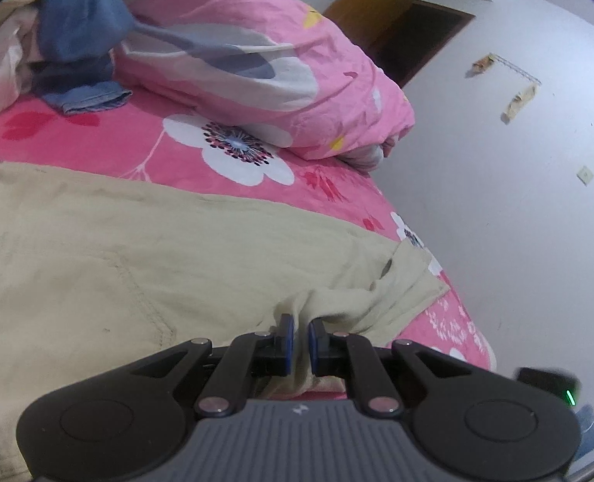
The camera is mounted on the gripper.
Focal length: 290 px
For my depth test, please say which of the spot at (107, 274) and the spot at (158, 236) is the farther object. spot at (158, 236)
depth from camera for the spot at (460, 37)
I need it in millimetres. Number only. 1654
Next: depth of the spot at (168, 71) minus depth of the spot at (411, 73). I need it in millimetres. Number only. -1631
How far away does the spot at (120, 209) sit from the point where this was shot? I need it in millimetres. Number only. 198
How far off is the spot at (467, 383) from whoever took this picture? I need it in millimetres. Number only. 61
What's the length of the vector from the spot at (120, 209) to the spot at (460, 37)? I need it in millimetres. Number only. 2659
